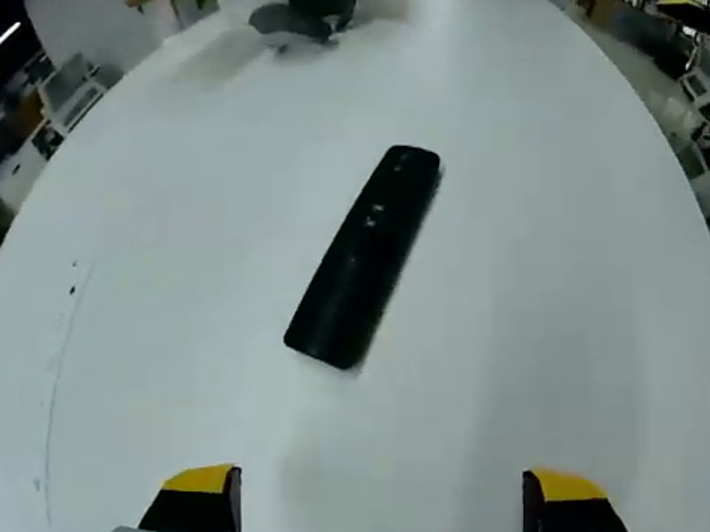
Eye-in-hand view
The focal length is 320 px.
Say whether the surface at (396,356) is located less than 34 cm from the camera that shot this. yep
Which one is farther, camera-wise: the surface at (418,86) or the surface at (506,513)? the surface at (418,86)
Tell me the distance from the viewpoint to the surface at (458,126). 23.9 cm
